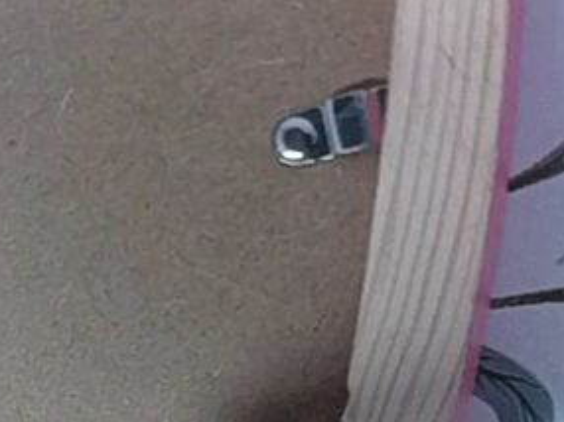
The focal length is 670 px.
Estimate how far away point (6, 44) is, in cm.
13.3
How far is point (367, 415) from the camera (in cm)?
9.4
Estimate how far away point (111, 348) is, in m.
0.119
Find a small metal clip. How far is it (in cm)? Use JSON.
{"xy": [340, 127], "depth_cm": 9.6}
